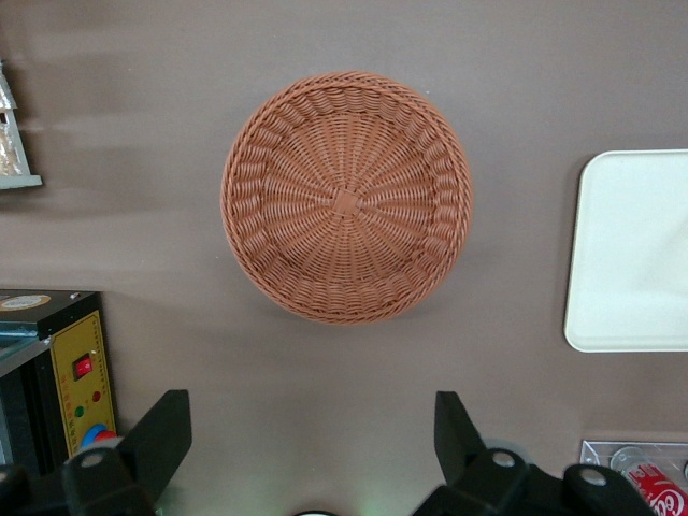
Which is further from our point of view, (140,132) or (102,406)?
(102,406)

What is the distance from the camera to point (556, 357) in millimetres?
579

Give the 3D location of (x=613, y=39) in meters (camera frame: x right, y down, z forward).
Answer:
(0.310, -0.261, 0.483)

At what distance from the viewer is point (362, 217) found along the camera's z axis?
53.0 cm

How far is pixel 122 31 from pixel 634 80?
0.62m

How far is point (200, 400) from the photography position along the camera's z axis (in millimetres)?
618

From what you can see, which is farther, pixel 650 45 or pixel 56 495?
pixel 650 45

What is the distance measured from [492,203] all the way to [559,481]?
1.540 ft

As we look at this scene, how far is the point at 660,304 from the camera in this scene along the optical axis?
1.816 feet

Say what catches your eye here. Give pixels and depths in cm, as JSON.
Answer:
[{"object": "basket", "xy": [346, 197], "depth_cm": 52.4}, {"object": "tray", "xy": [634, 258], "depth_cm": 54.0}]

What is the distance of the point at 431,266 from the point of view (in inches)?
20.10

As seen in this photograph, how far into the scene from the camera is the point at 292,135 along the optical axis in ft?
1.67

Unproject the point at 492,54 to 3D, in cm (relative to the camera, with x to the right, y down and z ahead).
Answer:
(17.3, -24.8, 49.2)

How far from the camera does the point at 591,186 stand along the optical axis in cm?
51.9

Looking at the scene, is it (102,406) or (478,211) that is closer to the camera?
(478,211)

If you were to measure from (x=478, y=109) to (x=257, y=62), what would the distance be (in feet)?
0.90

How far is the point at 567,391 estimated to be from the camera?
0.59m

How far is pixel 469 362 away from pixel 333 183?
0.31 metres
